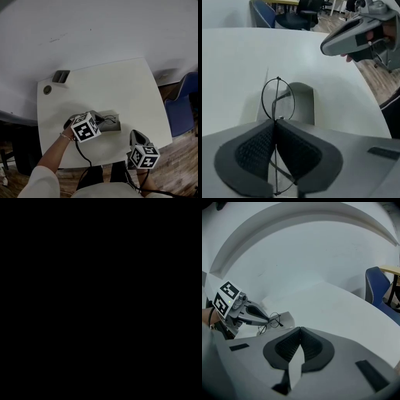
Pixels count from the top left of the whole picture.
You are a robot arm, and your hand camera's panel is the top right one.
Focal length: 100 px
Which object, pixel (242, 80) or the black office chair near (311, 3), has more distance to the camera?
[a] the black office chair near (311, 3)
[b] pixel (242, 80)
[a] the black office chair near (311, 3)

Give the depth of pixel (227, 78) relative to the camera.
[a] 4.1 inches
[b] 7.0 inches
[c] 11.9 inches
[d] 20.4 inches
[b] 7.0 inches

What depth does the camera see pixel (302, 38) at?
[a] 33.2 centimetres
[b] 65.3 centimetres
[a] 33.2 centimetres

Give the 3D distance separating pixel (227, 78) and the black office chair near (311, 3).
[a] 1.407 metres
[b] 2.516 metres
[a] 1.407 metres

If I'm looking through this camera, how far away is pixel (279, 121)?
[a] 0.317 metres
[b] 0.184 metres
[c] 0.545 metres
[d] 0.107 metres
[d] 0.107 metres

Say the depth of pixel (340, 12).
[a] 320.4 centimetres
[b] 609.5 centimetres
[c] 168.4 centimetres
[a] 320.4 centimetres

